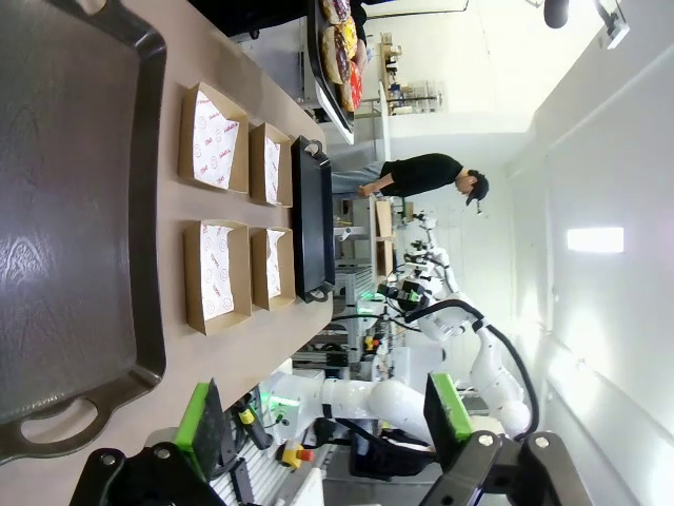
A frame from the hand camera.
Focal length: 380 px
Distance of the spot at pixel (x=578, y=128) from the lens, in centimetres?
Around 320.8 centimetres
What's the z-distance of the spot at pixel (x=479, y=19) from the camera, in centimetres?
Around 438.6 centimetres
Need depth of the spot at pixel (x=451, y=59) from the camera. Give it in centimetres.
Around 456.1 centimetres
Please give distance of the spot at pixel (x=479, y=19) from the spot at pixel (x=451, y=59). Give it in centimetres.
Around 82.3 centimetres
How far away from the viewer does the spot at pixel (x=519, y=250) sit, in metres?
Around 4.932 metres
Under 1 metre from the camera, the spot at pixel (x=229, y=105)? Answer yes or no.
Yes
